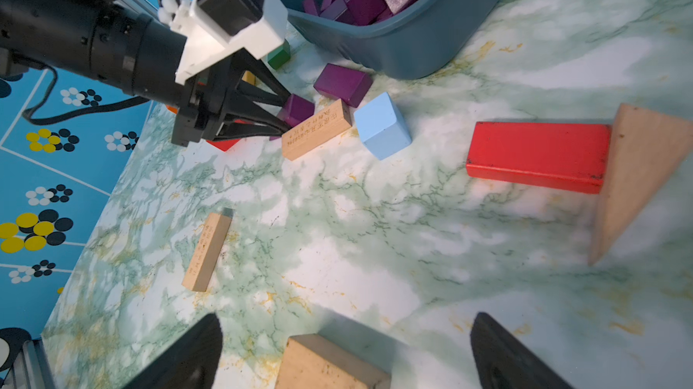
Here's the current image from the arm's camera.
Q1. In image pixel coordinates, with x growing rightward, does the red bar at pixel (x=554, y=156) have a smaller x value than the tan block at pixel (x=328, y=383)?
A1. no

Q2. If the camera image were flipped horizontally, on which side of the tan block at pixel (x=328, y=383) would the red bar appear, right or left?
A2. left

